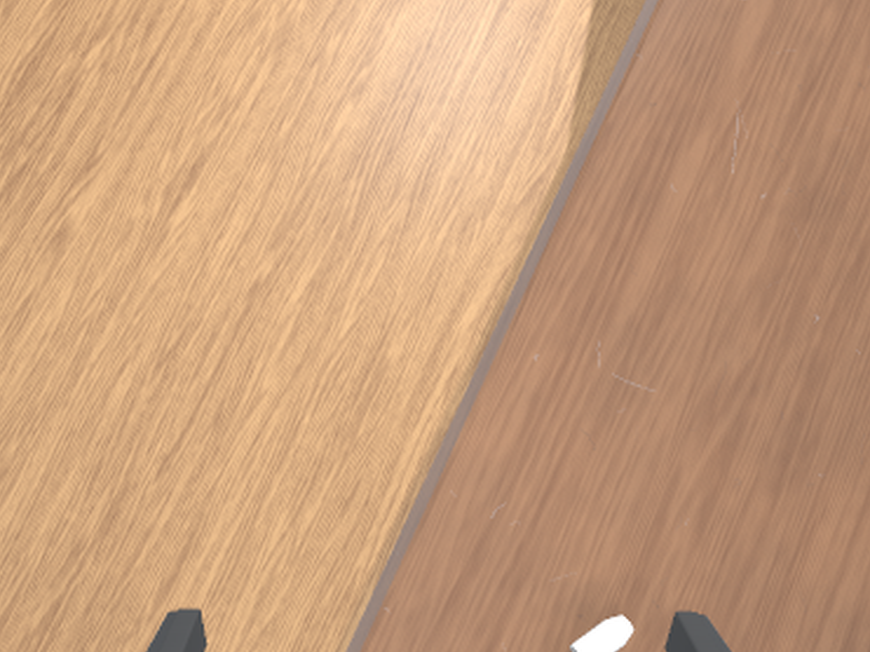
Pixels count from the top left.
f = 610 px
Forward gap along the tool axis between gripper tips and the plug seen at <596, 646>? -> Approx. 76 mm.
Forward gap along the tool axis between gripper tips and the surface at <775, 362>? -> Approx. 161 mm.
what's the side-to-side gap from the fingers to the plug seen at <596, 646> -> Right: 73 mm.
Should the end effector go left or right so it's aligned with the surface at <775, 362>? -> Right.
